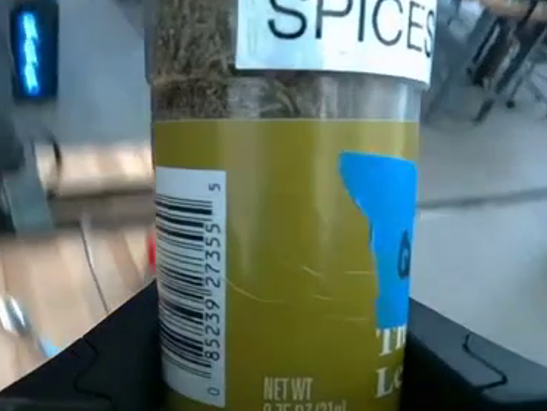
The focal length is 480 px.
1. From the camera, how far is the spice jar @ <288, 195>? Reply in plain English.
Its depth is about 7 centimeters.
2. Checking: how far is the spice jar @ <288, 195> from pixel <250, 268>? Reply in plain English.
That's roughly 1 centimeter.
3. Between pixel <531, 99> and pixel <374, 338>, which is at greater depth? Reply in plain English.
pixel <531, 99>
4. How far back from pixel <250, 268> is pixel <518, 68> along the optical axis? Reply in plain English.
Around 339 centimeters deeper.
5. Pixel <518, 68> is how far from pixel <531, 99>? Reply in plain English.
The distance is about 89 centimeters.
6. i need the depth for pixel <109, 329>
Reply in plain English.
Close to 8 centimeters.
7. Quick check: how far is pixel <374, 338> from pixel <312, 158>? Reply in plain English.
Close to 3 centimeters.
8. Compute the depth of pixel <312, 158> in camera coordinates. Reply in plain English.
Estimated at 7 centimeters.
